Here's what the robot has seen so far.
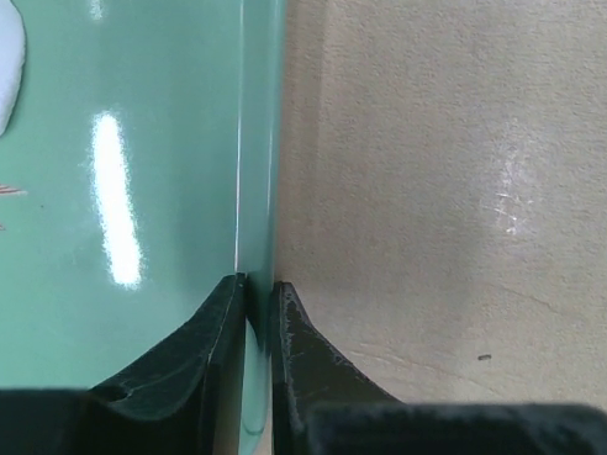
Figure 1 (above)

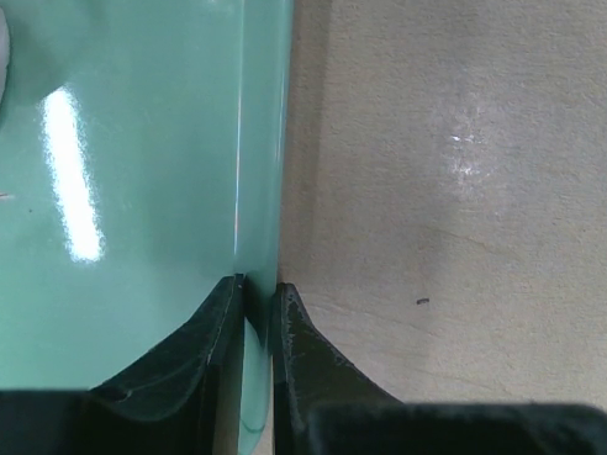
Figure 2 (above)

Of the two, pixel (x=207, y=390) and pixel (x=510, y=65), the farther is pixel (x=510, y=65).
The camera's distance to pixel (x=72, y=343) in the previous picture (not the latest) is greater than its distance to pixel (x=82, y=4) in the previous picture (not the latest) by 4 cm.
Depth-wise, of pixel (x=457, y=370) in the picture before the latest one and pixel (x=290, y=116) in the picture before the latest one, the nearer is pixel (x=290, y=116) in the picture before the latest one.
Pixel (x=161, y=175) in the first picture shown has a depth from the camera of 14 cm.
